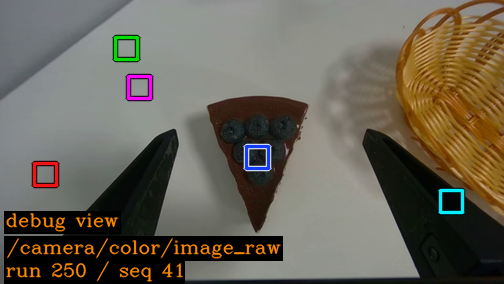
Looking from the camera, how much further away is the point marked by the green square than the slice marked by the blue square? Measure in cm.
7.1
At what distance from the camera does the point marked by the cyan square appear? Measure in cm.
8.1
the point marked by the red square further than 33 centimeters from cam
no
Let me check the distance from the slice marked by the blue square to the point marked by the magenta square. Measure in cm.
14.1
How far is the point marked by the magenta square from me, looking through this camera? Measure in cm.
23.7
